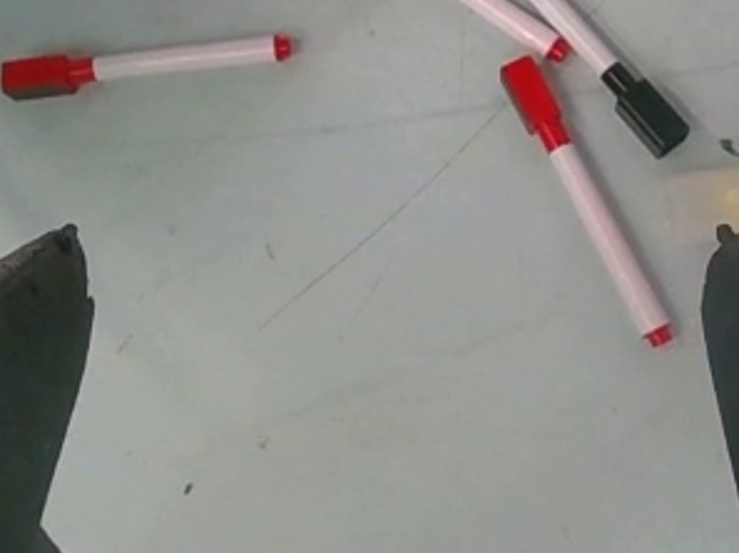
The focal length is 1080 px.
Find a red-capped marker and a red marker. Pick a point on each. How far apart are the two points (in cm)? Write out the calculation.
Red-capped marker: at (523, 75), depth ≈ 36.4 cm
Red marker: at (55, 75), depth ≈ 38.4 cm
Gap across the image ≈ 16.5 cm
Depth gap = 38.4 − 36.4 = 2.0 cm
Total distance = √(gap across the image² + depth gap²) = √(16.5² + 2.0²) = 16.6 cm
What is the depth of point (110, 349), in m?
0.363
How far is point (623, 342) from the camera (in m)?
0.345
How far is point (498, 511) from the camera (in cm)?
33.3
